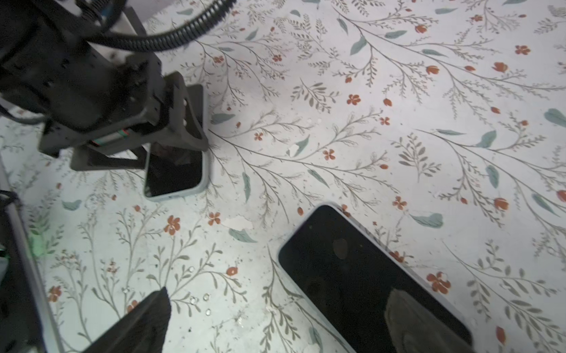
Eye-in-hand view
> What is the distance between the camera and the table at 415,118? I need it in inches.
10.3in
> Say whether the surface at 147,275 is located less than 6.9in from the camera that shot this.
nope
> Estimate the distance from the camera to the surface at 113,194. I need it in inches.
10.5in
